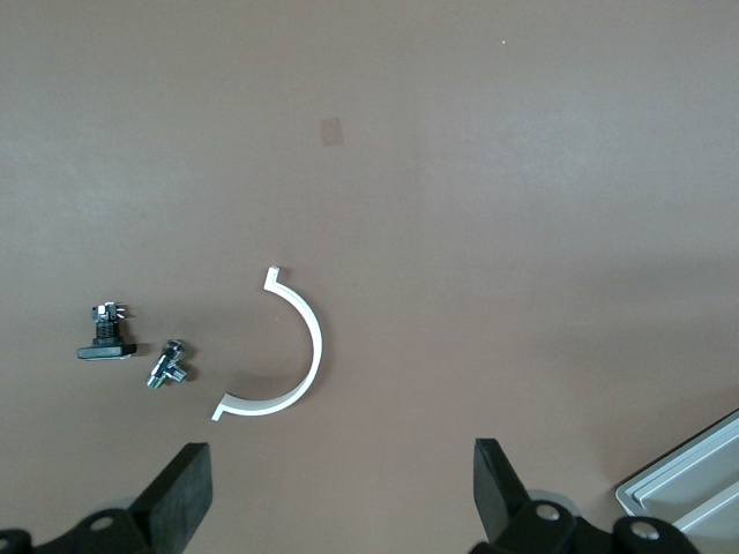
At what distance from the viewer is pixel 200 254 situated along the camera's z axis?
0.513 m

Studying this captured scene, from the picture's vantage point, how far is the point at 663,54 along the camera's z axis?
19.46 inches

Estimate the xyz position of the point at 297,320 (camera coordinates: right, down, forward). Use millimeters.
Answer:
(-89, 45, 527)

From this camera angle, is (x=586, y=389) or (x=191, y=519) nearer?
(x=191, y=519)

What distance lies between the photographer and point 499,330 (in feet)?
1.758

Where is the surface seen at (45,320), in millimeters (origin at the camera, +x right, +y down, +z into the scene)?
(-383, 45, 519)

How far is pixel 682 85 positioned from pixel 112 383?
0.745m

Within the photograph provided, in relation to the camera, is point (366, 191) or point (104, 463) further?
point (104, 463)

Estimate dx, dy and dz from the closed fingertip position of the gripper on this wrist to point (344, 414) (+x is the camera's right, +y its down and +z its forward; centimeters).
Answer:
(-2.4, 10.0, 38.2)

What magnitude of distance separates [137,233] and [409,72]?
355 mm

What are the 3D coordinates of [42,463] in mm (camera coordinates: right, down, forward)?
(-406, 222, 544)

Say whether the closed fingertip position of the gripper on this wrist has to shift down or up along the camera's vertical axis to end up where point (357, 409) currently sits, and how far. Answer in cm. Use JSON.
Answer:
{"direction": "down", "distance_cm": 9.3}

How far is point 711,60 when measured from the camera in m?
0.496

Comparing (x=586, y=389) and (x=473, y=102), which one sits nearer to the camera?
(x=473, y=102)

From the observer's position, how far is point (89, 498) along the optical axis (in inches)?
21.73

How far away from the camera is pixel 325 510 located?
1.850 ft

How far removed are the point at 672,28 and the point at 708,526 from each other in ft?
1.779

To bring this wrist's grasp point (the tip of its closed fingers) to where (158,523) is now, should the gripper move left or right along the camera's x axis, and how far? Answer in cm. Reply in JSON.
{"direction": "left", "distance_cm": 4.5}

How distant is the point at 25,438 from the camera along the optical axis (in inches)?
21.22

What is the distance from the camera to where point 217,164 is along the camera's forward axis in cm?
50.0

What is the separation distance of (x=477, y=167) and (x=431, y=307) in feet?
0.554

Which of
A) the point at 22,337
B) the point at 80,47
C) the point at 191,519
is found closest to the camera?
the point at 191,519

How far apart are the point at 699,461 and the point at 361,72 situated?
60.9 centimetres

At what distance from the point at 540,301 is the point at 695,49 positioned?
32.7cm

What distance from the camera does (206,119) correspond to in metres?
0.492

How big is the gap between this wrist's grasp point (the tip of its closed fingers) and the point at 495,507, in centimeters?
6.1

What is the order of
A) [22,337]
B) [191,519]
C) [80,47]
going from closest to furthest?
[191,519]
[80,47]
[22,337]
